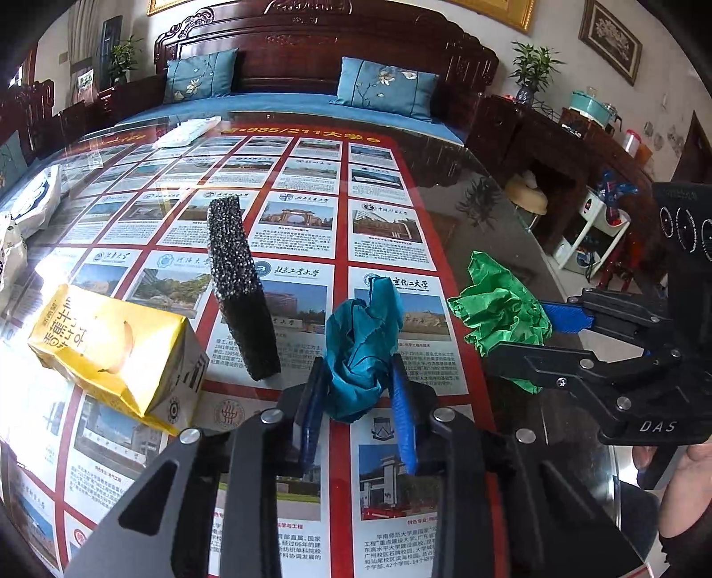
### Let me know whether point (402, 214) is farther from the camera than 0.45 m. Reply YES or NO.
NO

### What's the range from the camera to point (256, 171)?
0.288 m

### Point (523, 194) further away than point (488, 451)? Reply YES or NO.
YES

### Checking: how far is point (402, 214) from point (488, 451)?
0.246 m

### Along the viewing direction, how far away is point (187, 348)?
0.102 m

### Please give distance of point (256, 171) from point (259, 144).
0.113 m

### Straight-line distance, point (187, 348) to point (523, 194)?
1.497 m

### What distance separates point (496, 331) from the camera?
0.125 m

